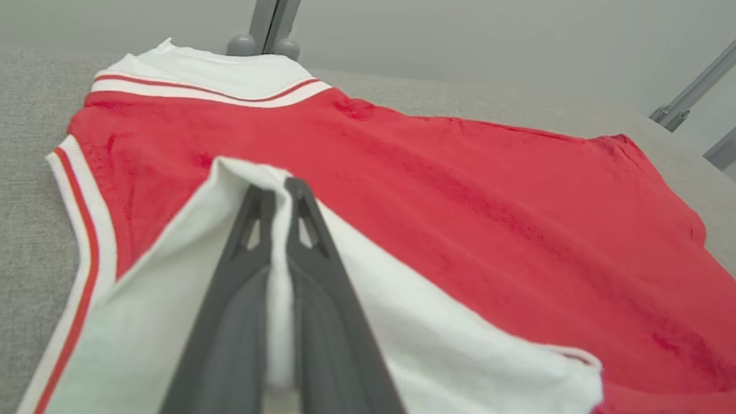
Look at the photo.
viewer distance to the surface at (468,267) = 9 inches.
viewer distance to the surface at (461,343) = 5 inches.
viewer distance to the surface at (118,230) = 6 inches.
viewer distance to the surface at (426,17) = 27 inches.
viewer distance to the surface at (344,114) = 11 inches.
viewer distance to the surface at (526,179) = 13 inches.
